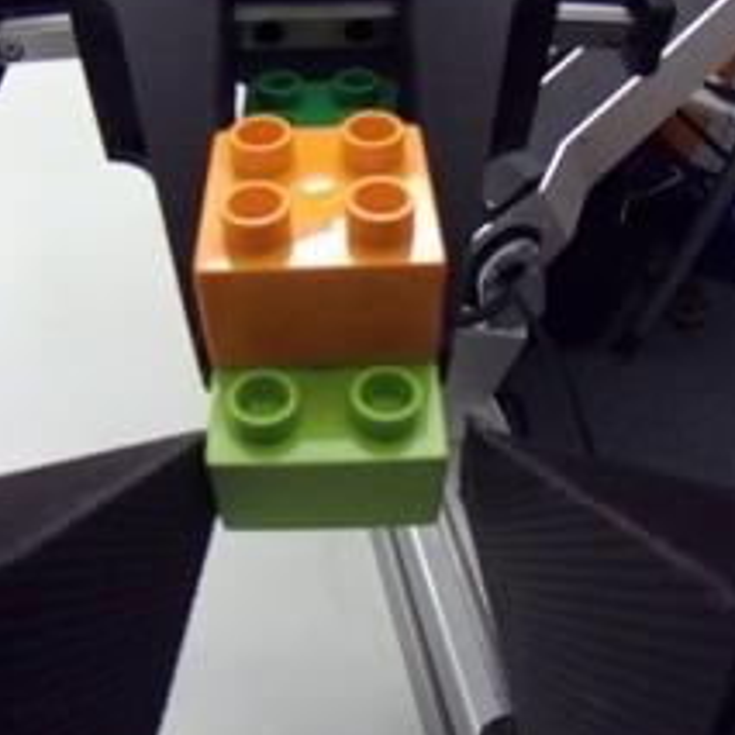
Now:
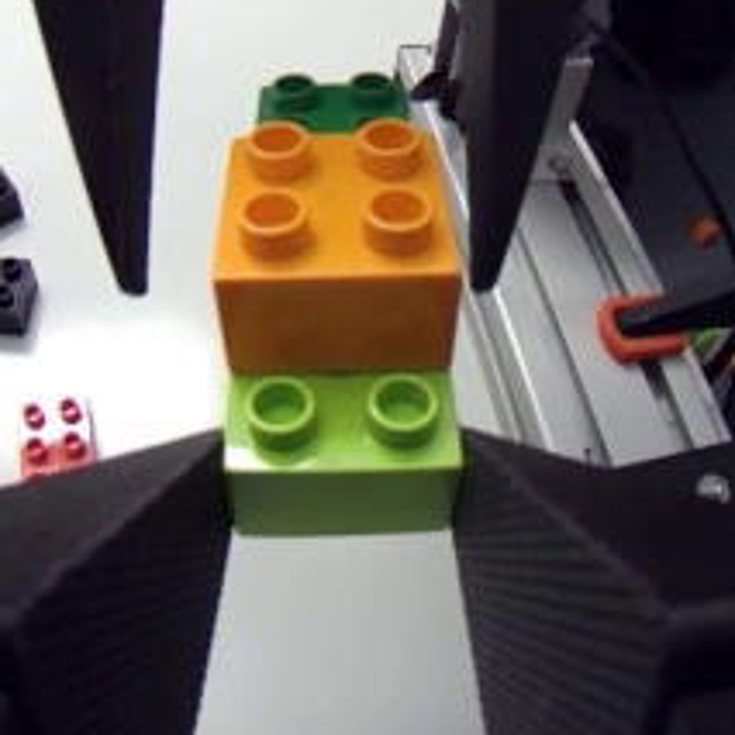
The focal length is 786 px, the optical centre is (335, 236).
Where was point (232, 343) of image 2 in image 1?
moved
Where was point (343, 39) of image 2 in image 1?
hidden
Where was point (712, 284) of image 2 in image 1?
hidden
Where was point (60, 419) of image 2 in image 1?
out of view
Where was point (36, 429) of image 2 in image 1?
out of view
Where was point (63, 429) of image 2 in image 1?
out of view
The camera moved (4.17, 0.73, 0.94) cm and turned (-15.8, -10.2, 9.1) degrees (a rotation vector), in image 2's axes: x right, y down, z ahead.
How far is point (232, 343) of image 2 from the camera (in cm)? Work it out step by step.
Same point in image 1: it moved, so can't triangulate
Depth ≈ 11.0 cm
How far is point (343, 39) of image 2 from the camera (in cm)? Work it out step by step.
Same point in image 1: hidden, so can't triangulate
Depth ≈ 51.1 cm
